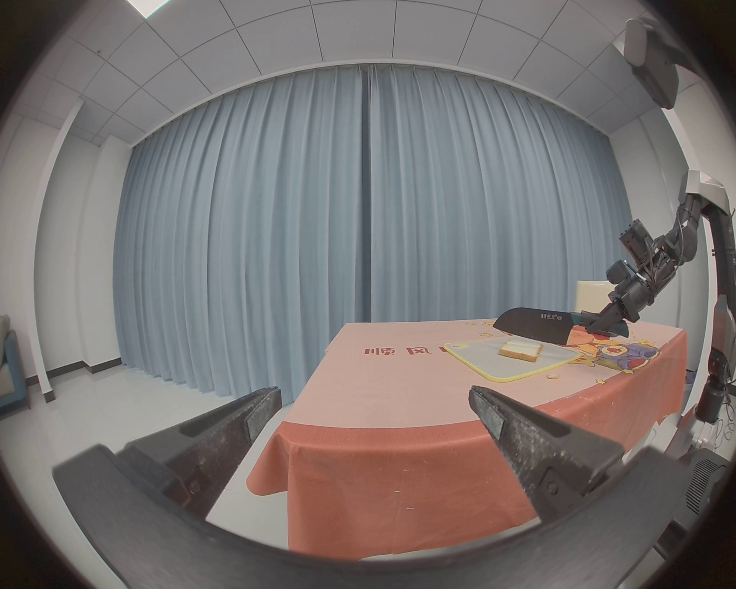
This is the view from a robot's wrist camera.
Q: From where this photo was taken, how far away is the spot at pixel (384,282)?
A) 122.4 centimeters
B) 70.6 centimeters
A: A
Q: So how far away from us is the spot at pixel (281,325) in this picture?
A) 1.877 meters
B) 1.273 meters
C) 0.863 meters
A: B
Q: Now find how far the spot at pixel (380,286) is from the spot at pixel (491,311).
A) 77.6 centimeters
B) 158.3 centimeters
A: A
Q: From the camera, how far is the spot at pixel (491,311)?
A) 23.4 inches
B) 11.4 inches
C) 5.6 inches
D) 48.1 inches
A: D
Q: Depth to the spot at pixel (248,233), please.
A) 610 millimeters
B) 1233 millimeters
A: B
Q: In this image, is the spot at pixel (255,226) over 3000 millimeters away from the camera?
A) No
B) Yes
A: A
